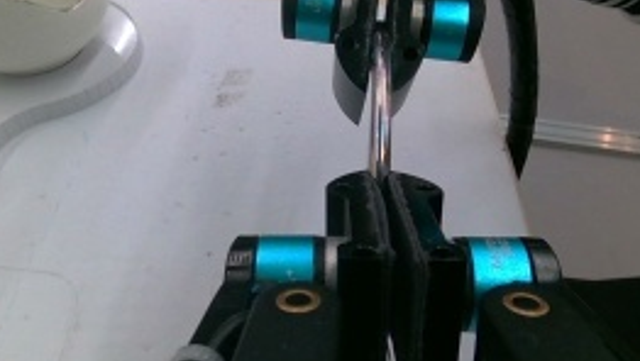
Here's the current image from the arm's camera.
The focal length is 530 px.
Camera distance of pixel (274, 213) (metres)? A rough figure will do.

0.34

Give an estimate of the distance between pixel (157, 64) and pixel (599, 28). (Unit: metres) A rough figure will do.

1.72

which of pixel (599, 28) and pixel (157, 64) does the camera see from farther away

pixel (599, 28)

